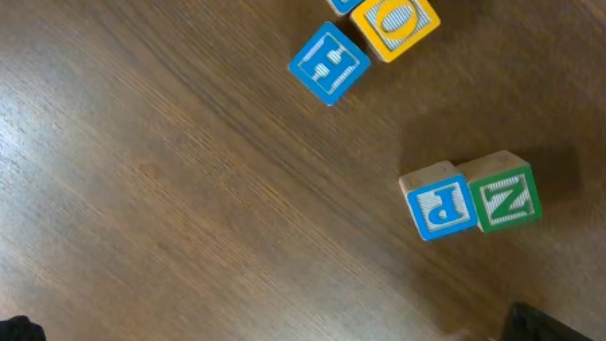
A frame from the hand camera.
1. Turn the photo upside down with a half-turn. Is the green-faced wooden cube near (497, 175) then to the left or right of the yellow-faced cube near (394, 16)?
Left.
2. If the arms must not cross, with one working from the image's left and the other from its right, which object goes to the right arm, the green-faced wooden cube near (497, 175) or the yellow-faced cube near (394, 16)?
The green-faced wooden cube.
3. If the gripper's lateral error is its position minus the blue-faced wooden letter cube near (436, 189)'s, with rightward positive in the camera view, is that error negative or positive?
Negative.
